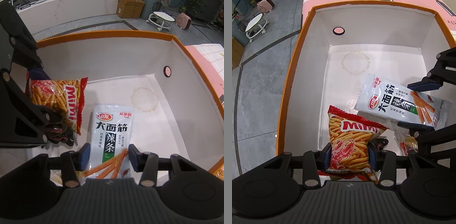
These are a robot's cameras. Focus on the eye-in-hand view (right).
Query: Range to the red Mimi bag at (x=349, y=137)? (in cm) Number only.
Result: 13.1
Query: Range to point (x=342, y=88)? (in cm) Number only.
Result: 23.4
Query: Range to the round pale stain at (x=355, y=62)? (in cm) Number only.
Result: 24.0
